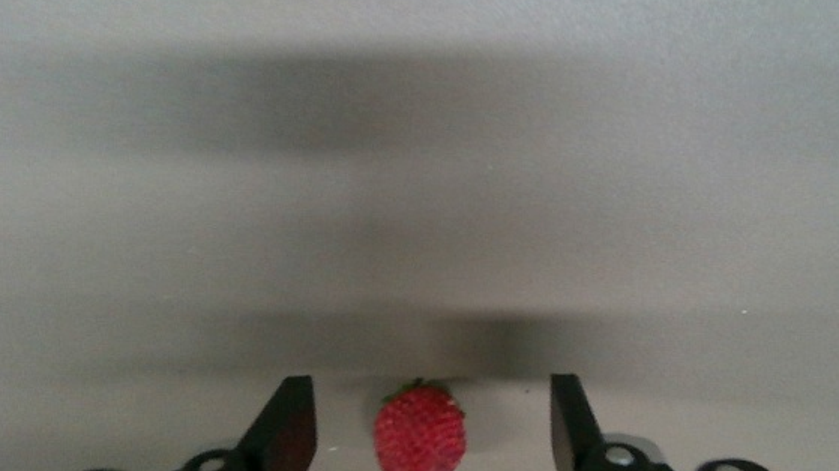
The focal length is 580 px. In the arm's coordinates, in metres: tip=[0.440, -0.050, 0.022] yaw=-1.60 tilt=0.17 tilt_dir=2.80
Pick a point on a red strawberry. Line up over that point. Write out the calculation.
Red strawberry: at (419, 422)
Spot straight below the gripper: (444, 348)
Error right in the picture ≈ -0.007 m
Error up in the picture ≈ -0.019 m
Picture right, in the arm's axes = (cos(yaw), sin(yaw)) = (cos(-1.60), sin(-1.60)) = (-0.029, -1.000)
Picture up, in the arm's axes = (-sin(yaw), cos(yaw)) = (1.000, -0.029)
Move = error right * picture right + error up * picture up = -0.007 * (-0.029, -1.000) + (-0.019) * (1.000, -0.029) = (-0.019, 0.008) m
Target = tip + move = (0.440, -0.050) + (-0.019, 0.008) = (0.421, -0.042) m
Distance to move = sqrt((-0.019)^2 + 0.008^2) = 0.021 m
Lined up already (within 0.02 m)? 0.021 >= 0.02, so no
